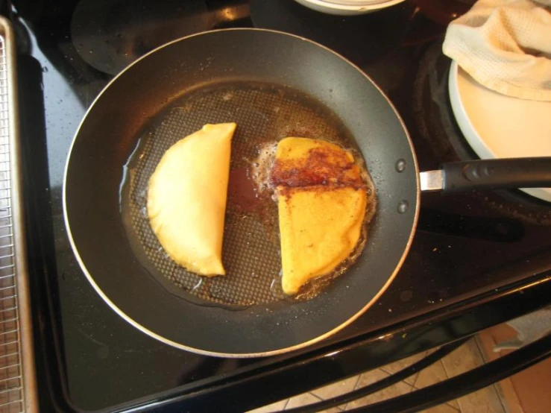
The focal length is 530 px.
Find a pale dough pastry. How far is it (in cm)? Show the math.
Position in the image: (192, 199)
Endpoints: (186, 268), (206, 124)
Apparent size = √((206 - 186)² + (268 - 124)²) = 145 px
Real size ≈ 12.7 cm
Distance from the camera = focal length · real size / apparent size = 530 · 12.7 / 145 = 46.4 cm
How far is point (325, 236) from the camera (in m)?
0.467
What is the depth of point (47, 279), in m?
0.426
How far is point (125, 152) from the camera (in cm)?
48.6
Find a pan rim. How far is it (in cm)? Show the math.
Position in the image: (214, 352)
Endpoints: (71, 242), (417, 177)
Apparent size = √((417 - 71)² + (242 - 177)²) = 352 px
Real size ≈ 26.9 cm
Distance from the camera = focal length · real size / apparent size = 530 · 26.9 / 352 = 40.5 cm
